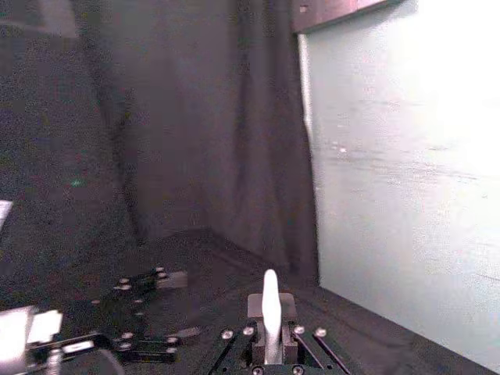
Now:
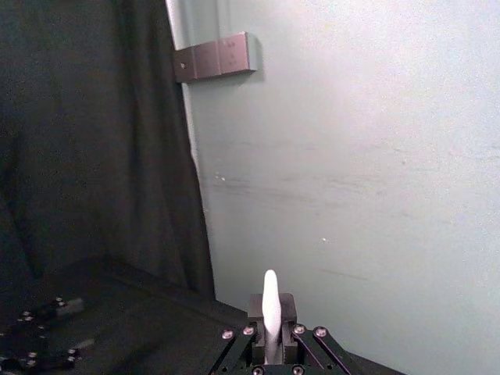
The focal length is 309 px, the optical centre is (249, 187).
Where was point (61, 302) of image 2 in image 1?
[161, 273]
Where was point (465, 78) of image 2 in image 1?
out of view
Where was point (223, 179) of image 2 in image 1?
[342, 150]
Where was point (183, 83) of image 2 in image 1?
[301, 34]
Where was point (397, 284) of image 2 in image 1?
out of view
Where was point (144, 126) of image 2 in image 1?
[254, 85]
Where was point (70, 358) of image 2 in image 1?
[171, 350]
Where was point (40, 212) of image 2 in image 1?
[145, 175]
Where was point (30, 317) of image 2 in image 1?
[127, 286]
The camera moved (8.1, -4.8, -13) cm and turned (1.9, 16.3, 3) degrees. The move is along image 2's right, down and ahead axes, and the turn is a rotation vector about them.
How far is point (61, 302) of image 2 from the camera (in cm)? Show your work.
Same point in image 1: (161, 273)
Lens distortion: small
Without the rotation = (161, 273) rotated by (-1.9, -16.3, -3) degrees = (59, 304)
Shift in x = 59 - 61 = -2 px, too small to triangulate
Estimated depth ~ 46.5 cm
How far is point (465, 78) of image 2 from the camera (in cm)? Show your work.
Same point in image 1: out of view, so can't triangulate
Estimated depth ~ 53.5 cm
